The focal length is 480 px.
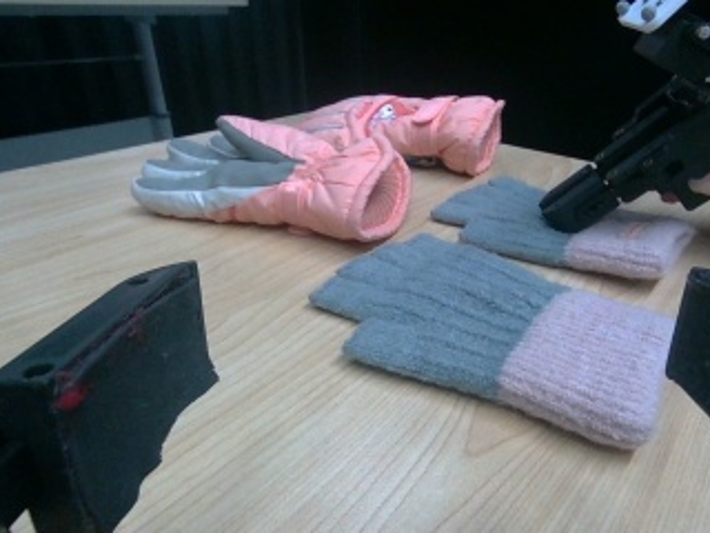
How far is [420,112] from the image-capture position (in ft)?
1.349

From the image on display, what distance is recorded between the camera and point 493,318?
20.7 cm

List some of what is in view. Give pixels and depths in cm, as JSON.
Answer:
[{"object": "pink ski gloves", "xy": [300, 176], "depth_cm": 30.3}, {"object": "table", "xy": [12, 256], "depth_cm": 29.7}]

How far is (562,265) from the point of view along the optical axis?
0.876 ft

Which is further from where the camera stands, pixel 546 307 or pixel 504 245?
pixel 504 245

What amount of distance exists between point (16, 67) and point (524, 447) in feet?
6.416

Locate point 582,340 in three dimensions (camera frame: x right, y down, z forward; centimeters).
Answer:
(9.0, 2.9, 18.3)

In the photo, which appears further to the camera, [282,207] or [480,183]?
[480,183]

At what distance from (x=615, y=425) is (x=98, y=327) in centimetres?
15.3

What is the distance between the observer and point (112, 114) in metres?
1.836

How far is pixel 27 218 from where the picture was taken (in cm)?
34.9

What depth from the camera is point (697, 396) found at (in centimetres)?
8.3

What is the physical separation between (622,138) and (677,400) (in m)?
0.172

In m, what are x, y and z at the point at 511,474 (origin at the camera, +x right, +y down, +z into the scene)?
(0.051, 0.067, 0.151)

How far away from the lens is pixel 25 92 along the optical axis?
5.371 feet

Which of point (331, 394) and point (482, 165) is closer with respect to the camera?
point (331, 394)

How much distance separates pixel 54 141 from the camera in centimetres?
145.0
